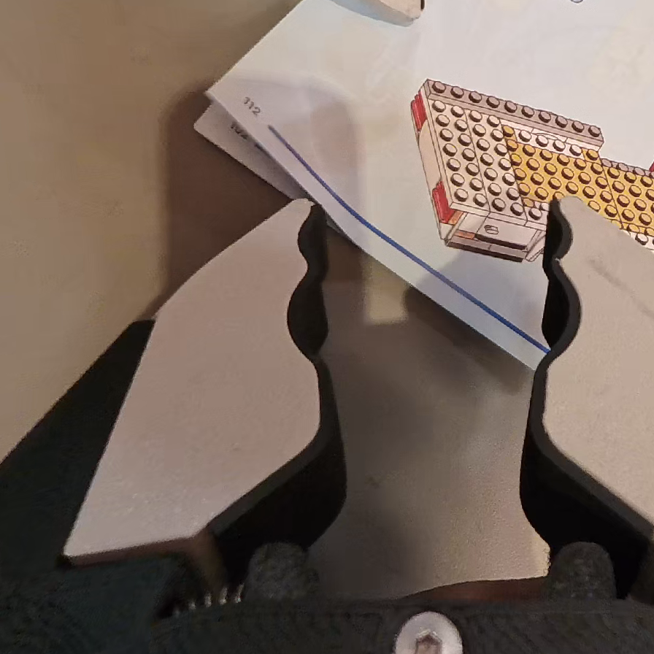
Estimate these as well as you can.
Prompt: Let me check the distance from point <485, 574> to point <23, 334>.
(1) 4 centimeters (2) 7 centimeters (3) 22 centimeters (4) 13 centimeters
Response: 4

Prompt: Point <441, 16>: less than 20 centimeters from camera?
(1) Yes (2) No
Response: 1

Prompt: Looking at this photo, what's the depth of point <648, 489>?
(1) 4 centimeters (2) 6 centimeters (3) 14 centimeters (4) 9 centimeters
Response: 2

